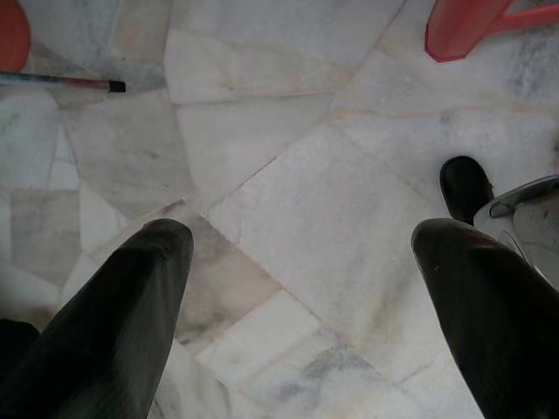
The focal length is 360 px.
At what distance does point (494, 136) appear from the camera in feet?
1.93

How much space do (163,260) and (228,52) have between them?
2.280 feet

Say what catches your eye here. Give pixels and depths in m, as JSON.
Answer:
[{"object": "stick", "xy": [61, 83], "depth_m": 0.703}]

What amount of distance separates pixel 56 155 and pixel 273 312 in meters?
0.67

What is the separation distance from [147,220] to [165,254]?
31.56 inches

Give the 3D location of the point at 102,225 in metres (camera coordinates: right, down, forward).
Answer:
(-0.448, 0.042, 0.876)

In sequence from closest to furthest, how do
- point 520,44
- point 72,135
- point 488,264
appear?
point 488,264 < point 520,44 < point 72,135

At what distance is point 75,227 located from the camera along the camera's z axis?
90.8cm

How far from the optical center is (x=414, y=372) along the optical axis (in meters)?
0.69

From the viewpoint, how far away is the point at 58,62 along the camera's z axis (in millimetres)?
834

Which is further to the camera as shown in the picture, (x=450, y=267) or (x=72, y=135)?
(x=72, y=135)

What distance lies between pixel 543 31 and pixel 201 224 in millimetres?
697

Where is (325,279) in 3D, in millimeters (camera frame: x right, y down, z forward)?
(84, 143, 713)

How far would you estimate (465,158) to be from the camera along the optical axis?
0.60 meters

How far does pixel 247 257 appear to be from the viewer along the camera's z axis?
757mm

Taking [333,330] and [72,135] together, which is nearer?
[333,330]

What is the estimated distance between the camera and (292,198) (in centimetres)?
70.3

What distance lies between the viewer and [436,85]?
1.956 feet
